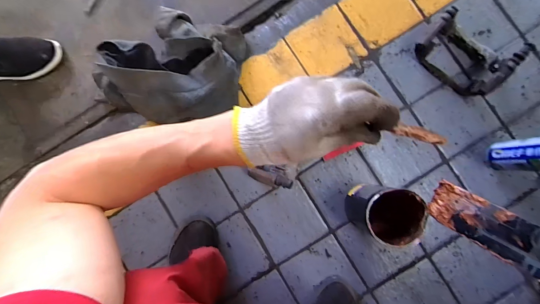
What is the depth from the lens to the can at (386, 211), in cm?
54.9
